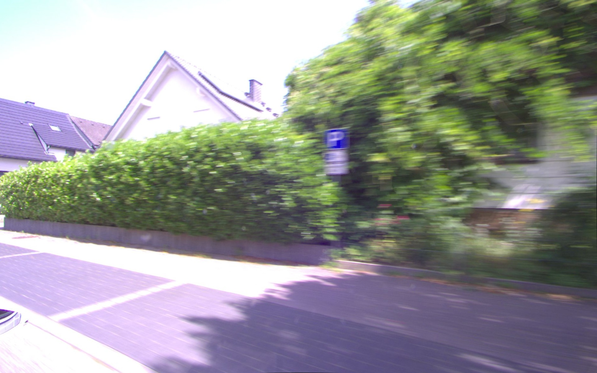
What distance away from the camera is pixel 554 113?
5.32 metres

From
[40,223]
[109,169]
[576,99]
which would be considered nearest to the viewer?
[576,99]

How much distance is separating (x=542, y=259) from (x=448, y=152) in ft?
7.86

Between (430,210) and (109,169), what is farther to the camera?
(109,169)

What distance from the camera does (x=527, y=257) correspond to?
5.28m

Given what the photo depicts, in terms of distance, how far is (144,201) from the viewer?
8.37 meters

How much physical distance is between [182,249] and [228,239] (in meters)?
1.99

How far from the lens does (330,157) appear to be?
6.50m

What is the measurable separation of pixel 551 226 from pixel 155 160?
857cm

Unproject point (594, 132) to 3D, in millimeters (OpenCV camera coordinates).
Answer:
(6211, -1209, 6402)

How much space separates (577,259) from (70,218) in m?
13.9

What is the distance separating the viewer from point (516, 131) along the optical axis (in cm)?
691

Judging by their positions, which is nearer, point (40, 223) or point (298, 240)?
point (298, 240)

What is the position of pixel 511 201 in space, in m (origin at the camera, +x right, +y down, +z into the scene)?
(4.81, 0.21, 6.90)

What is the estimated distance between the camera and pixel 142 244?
9.21 metres

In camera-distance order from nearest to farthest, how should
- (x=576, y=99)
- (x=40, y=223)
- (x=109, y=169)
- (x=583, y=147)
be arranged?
(x=583, y=147)
(x=576, y=99)
(x=109, y=169)
(x=40, y=223)

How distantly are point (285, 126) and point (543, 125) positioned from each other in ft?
18.4

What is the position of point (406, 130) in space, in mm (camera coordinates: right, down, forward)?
(1969, -1088, 5564)

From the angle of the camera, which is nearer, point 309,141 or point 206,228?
point 309,141

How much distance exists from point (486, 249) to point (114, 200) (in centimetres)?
952

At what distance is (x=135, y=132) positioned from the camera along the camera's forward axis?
17484mm

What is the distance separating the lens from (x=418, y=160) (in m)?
5.69

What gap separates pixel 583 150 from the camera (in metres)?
5.96
